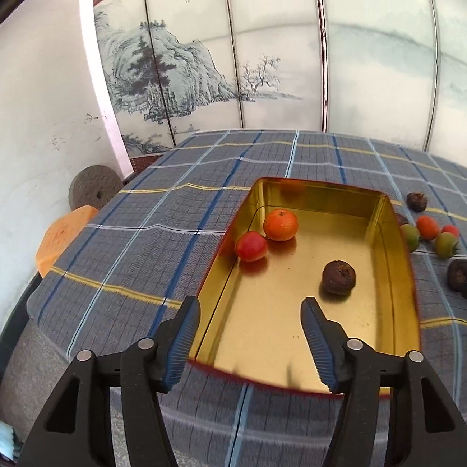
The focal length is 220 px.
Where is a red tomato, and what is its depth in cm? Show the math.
Position in the image: (251, 246)
Endpoints: (235, 252), (266, 241)
Span in pixels = sqrt((266 - 235)^2 + (252 - 241)^2) = 33 px
True span: about 3.5 cm
Distance from the camera = focal length * true span / span in pixels = 220 * 3.5 / 33 = 23.3 cm
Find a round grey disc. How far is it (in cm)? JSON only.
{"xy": [95, 187], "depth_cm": 124.8}
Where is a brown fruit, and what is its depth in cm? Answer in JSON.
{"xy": [339, 277], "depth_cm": 19.6}
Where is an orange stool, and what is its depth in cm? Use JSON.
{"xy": [65, 234], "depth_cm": 61.9}
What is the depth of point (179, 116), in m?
1.164
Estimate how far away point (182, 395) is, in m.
0.147
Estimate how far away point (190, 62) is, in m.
0.891
